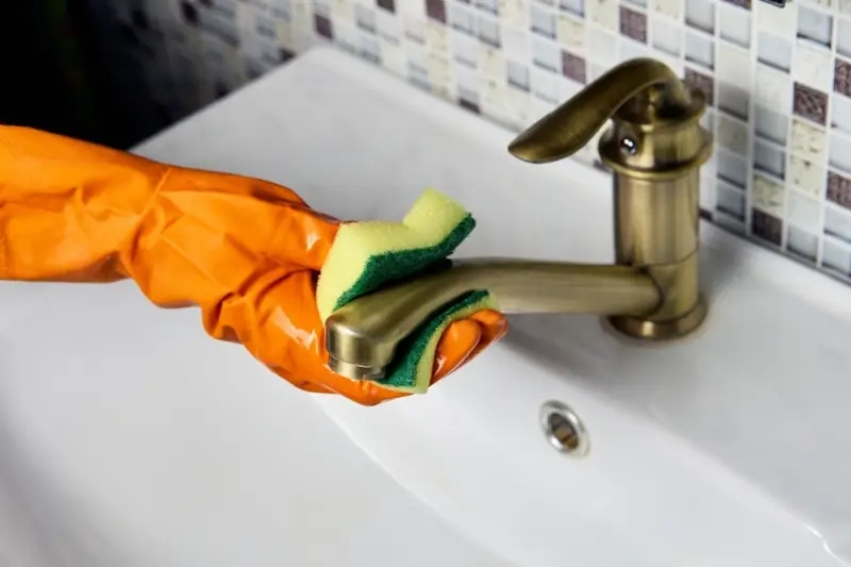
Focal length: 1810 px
1. Which object is bigger overall: the faucet spout or the faucet base?
(A) the faucet spout
(B) the faucet base
A
2. will need to grip the faucet spout, how wide is it
(in inches)
1.0 inches
3. How wide does the hand have to open to take the cleaning sponge?
(A) 1.9 inches
(B) 2.9 inches
(C) 7.0 inches
(D) 4.6 inches
B
4. I want to know how far the faucet base at (661, 327) is from the brass faucet at (641, 228).
(A) 0.6 inches
(B) 1.2 inches
(C) 2.5 inches
(D) 0.3 inches
C
5. Seen from the camera, which is farther off, the faucet base or the cleaning sponge?
(A) the cleaning sponge
(B) the faucet base
B
6. Work out how long the brass faucet is.
(A) 30.0 inches
(B) 58.8 inches
(C) 15.3 inches
(D) 7.8 inches
D
